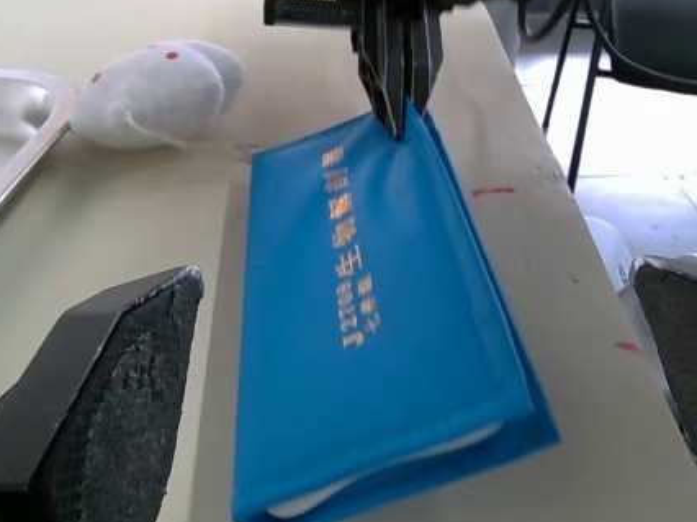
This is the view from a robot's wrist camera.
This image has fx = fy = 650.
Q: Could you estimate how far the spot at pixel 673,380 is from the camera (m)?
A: 0.093 m
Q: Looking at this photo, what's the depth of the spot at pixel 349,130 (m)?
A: 0.274 m
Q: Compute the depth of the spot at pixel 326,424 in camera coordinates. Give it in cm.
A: 17.6 cm
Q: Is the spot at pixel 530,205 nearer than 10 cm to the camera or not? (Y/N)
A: N
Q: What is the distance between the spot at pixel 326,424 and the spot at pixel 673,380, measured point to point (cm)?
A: 10.2 cm
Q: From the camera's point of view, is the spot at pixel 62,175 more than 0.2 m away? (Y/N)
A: Y
